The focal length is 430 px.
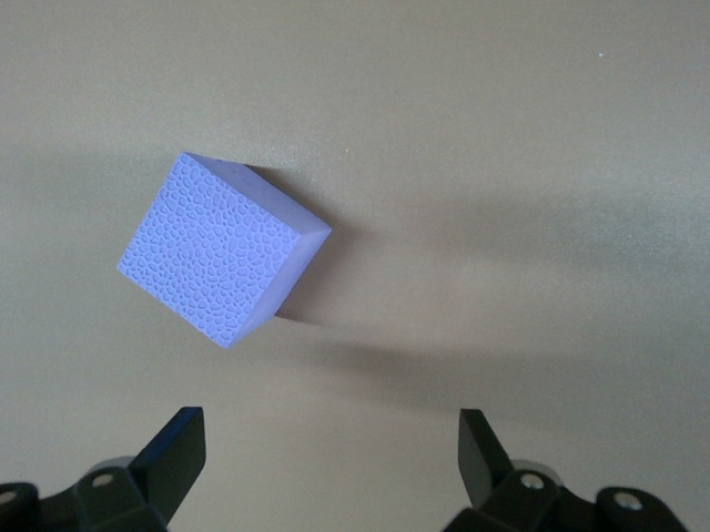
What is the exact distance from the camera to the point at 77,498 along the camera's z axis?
0.322 ft

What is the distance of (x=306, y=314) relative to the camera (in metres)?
0.234

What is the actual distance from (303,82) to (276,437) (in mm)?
195

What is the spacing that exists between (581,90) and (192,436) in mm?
216

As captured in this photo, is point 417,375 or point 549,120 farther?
point 417,375

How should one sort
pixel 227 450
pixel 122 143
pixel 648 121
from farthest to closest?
pixel 227 450
pixel 122 143
pixel 648 121

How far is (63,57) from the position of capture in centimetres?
23.1

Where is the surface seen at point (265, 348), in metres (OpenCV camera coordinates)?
(-0.052, 0.044, 0.241)

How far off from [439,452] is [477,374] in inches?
1.98

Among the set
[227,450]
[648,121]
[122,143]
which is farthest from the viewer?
[227,450]

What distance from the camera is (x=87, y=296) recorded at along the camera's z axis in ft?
0.829

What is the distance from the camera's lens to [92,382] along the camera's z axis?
0.859 feet

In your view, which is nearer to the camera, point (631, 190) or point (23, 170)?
point (631, 190)

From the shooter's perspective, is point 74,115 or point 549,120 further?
point 74,115

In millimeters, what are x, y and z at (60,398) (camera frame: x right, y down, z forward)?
(-187, 80, 267)

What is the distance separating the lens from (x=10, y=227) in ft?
0.830

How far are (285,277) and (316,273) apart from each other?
37 mm

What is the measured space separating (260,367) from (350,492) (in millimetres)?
90

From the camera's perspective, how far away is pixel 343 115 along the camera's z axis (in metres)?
0.214

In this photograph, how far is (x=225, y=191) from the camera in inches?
6.57

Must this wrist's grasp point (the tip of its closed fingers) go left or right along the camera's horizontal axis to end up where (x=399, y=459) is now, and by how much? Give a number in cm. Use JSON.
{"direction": "right", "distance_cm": 3.3}

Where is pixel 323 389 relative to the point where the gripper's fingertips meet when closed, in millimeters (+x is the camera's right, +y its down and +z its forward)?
(-9, 4, 76)

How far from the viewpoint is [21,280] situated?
0.845 feet

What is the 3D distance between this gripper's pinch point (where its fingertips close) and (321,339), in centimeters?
7.6

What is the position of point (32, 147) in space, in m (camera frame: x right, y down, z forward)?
(-0.185, -0.070, 0.242)

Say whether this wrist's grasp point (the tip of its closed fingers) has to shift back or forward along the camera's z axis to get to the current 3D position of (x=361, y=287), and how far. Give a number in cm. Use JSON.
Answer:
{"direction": "forward", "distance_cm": 6.3}

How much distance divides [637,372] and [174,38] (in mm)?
291
